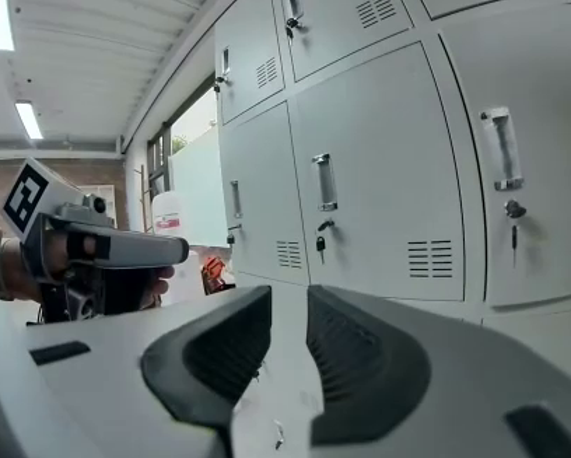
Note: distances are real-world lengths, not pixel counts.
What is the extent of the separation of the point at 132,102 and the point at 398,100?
3495mm

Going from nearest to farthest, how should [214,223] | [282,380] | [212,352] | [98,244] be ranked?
[212,352] → [98,244] → [282,380] → [214,223]

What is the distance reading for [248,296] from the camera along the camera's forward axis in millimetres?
102

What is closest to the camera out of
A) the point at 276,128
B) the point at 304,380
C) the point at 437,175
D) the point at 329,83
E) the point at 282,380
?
the point at 437,175

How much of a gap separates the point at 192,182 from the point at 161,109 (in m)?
1.23

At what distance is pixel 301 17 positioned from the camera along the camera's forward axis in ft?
1.09

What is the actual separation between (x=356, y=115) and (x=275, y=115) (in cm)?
20.3

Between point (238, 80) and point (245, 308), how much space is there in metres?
0.63

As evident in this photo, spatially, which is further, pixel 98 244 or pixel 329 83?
pixel 329 83

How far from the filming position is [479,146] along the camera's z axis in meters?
0.21

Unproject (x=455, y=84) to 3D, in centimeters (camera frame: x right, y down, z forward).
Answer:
(25.3, -19.7, 21.0)

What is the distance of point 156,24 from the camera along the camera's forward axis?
1193 mm

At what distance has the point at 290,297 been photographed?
511 millimetres

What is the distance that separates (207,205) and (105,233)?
2080 mm

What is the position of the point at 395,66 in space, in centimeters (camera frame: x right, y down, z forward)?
(18.4, -25.7, 25.6)

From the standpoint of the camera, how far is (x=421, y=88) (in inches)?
9.57

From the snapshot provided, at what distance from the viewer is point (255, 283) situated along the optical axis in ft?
1.94

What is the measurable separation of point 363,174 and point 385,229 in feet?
0.33

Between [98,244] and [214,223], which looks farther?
[214,223]

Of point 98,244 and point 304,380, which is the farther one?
point 304,380

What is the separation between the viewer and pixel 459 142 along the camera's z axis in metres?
0.23

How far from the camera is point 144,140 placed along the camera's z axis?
3.05 meters

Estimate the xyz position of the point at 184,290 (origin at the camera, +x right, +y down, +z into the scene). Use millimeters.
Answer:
(-729, 467, 1472)
